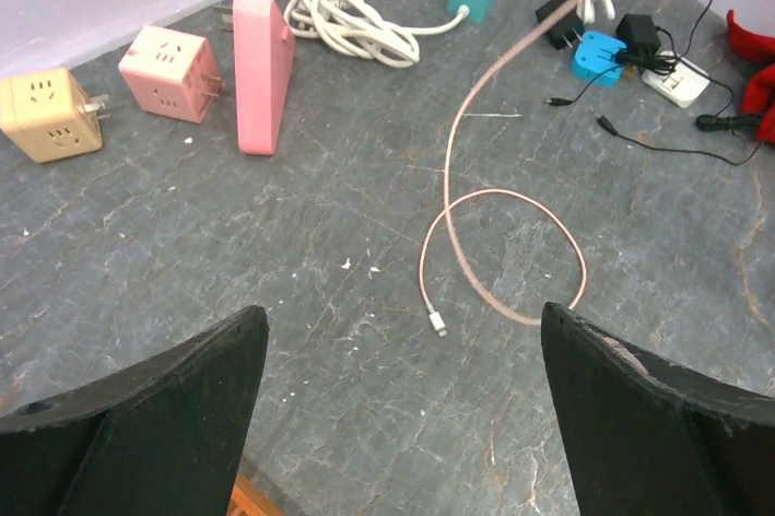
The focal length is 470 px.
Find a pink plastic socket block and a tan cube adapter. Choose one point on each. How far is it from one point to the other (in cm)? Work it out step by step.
Pink plastic socket block: at (167, 67), depth ≈ 41.8 cm
Tan cube adapter: at (45, 108), depth ≈ 39.1 cm
Gap in the image plane ≈ 10.0 cm
Depth gap = 41.8 - 39.1 = 2.7 cm
Total distance = √(gap in the image plane² + depth gap²) = √(10.0² + 2.7²) = 10.4 cm
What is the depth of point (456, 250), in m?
0.436
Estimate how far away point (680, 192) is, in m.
0.489
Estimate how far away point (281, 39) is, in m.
0.438
